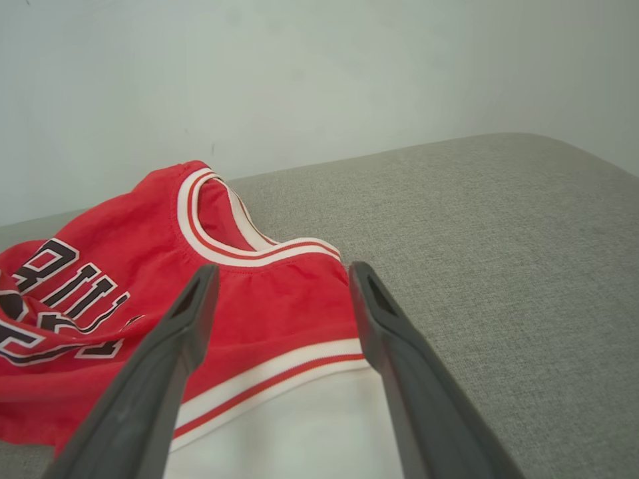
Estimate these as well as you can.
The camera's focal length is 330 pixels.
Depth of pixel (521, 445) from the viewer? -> About 12.3 cm.
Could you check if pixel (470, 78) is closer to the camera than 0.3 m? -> No
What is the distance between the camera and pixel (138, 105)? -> Depth: 48.0 cm.
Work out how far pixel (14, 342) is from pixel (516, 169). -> Approximately 38.9 cm.
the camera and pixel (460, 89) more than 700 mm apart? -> No
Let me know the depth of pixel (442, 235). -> The camera is 23.5 cm from pixel (442, 235).
